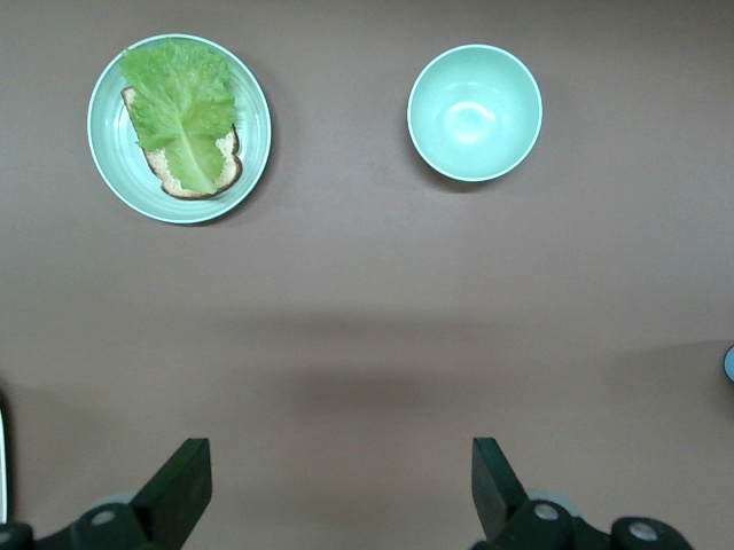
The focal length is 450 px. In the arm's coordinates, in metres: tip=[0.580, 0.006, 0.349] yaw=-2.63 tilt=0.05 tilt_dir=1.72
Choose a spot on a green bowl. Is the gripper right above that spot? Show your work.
Green bowl: pixel (474, 114)
Spot straight below the gripper: (366, 293)
Offset right in the image ≈ 0.121 m
Offset up in the image ≈ 0.198 m
Image right, in the arm's axes = (cos(yaw), sin(yaw)) = (cos(-2.63), sin(-2.63)) = (-0.872, -0.490)
Image up, in the arm's axes = (-sin(yaw), cos(yaw)) = (0.490, -0.872)
Move = offset right · image right + offset up · image up = 0.121 · (-0.872, -0.490) + 0.198 · (0.490, -0.872) = (-0.008, -0.232) m
New position = tip + move = (0.580, 0.006) + (-0.008, -0.232) = (0.572, -0.226) m
Distance to move = √((-0.008)² + (-0.232)²) = 0.232 m
Lined up (within 0.02 m)? 0.232 ≥ 0.02, so no
